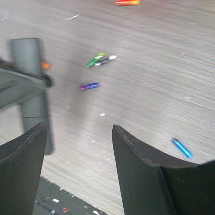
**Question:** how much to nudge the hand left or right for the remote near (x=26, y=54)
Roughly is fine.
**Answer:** Estimate: 0.06 m to the left.

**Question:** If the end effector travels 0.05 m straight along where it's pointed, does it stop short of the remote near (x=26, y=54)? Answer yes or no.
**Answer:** Yes.

